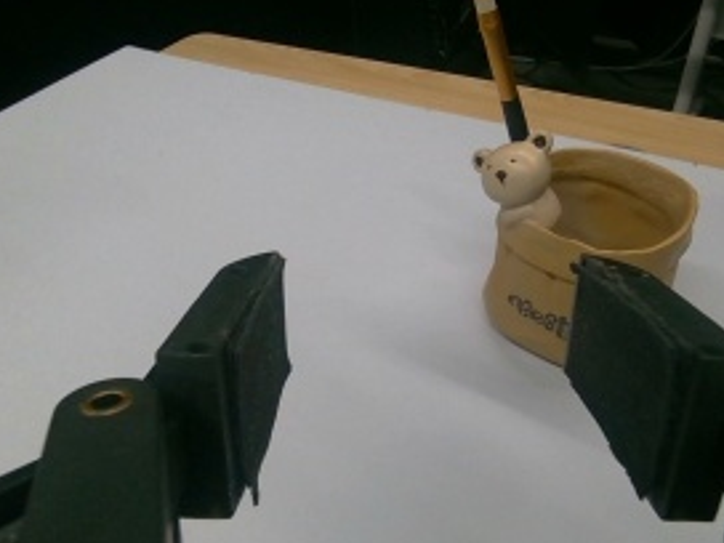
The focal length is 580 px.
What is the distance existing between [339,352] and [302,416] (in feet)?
0.133

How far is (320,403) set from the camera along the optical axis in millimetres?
277

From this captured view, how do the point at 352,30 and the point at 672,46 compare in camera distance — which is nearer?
the point at 352,30

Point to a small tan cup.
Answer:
(602, 248)

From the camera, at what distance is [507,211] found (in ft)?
0.772

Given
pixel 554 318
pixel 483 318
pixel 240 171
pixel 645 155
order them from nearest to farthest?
pixel 554 318
pixel 483 318
pixel 645 155
pixel 240 171

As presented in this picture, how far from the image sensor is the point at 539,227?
0.744ft

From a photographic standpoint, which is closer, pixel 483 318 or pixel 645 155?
pixel 483 318

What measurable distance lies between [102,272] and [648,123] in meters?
0.418

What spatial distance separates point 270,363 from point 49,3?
3.464 ft

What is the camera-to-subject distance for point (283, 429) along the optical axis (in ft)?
0.884

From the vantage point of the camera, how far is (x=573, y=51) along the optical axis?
6.006 feet

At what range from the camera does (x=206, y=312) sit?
0.085 meters

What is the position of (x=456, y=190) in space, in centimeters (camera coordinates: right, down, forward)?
(6.3, -5.4, 38.6)

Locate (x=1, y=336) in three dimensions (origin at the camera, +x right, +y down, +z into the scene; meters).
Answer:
(-0.211, 0.038, 0.345)

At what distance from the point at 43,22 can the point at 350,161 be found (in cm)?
76.5

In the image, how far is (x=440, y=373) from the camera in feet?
0.913

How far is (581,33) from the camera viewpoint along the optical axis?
5.780ft
